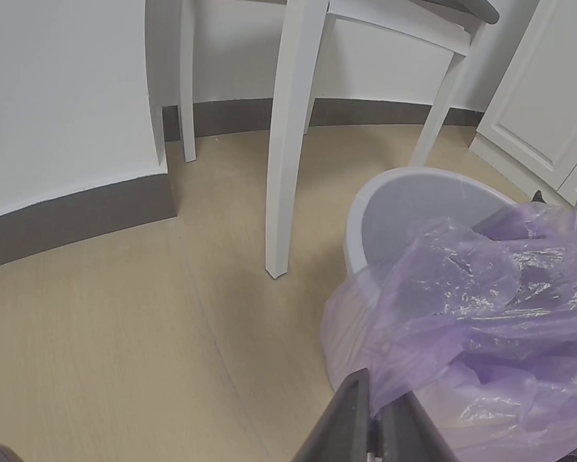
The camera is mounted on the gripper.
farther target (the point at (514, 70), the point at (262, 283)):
point at (514, 70)
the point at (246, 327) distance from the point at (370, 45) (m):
0.811
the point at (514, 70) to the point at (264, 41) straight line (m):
0.833
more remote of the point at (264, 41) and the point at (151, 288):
point at (264, 41)
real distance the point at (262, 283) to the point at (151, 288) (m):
0.169
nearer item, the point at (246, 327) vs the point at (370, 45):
point at (246, 327)
